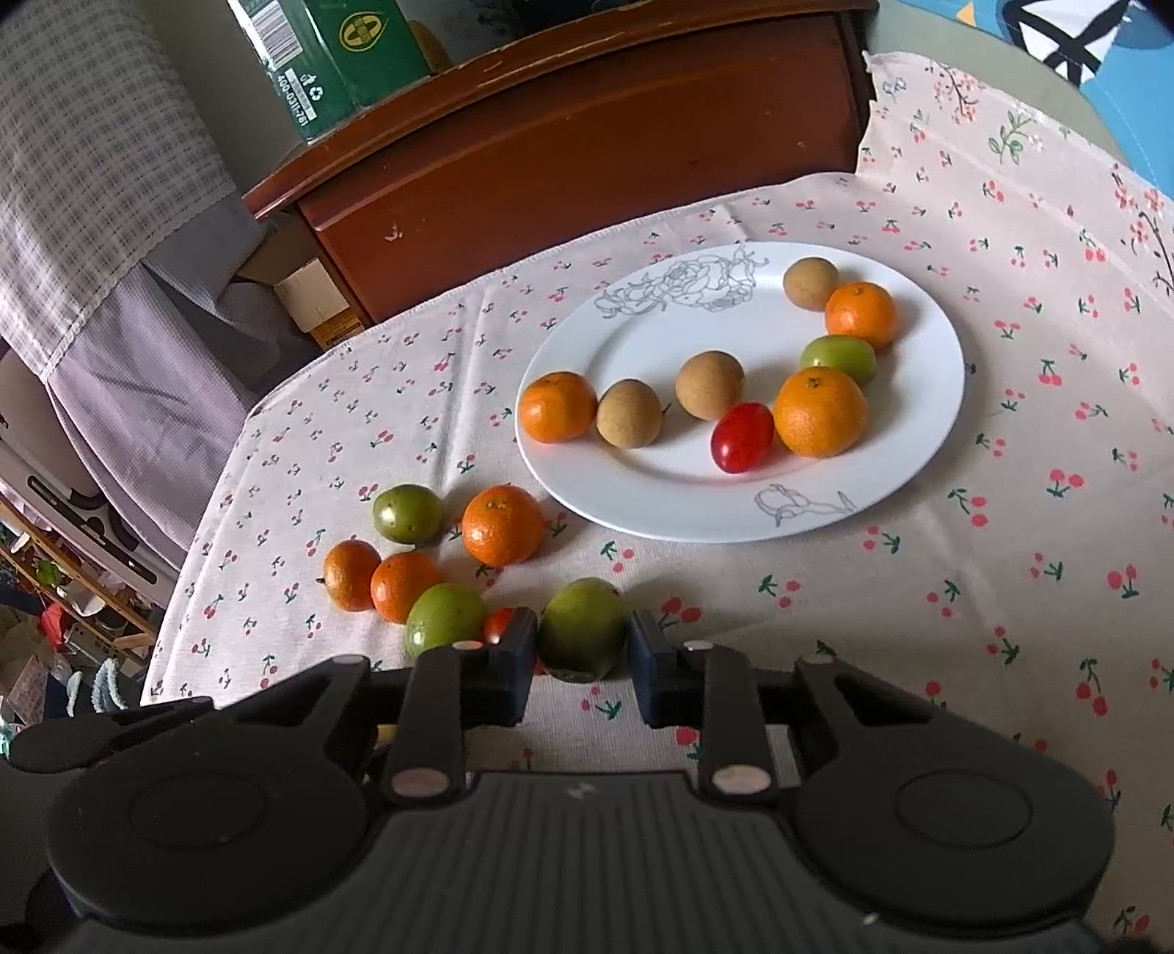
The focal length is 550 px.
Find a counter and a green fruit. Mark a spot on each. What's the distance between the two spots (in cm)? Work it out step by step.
Counter: at (954, 624), depth ≈ 13.2 cm
Green fruit: at (584, 628), depth ≈ 13.7 cm
Gap across the image ≈ 11.1 cm
Depth gap = 13.7 − 13.2 = 0.5 cm
Total distance = √(gap across the image² + depth gap²) = √(11.1² + 0.5²) = 11.1 cm
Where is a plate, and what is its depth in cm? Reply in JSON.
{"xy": [639, 500], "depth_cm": 19.7}
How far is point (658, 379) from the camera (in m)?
0.25
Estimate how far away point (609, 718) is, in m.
0.16
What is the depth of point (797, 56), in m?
0.27
